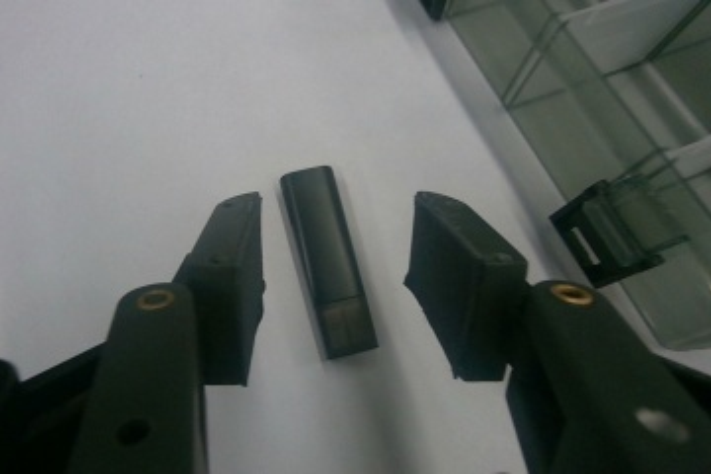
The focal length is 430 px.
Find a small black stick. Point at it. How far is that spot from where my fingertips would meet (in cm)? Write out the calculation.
Where the fingertips would meet: at (341, 261), depth ≈ 11.2 cm
Small black stick: at (328, 259), depth ≈ 13.2 cm
Ahead = object depth − fingertip depth = 13.2 − 11.2 = 2.0 cm
Right of the fingertips ≈ -0.2 cm
Down from the fingertips ≈ 0.1 cm
Straight-line distance = √(ahead² + right² + down²) = √(2.0² + (-0.2)² + 0.1²) = 2.0 cm
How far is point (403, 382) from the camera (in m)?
0.128
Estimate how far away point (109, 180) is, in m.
0.154
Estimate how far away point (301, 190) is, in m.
0.140
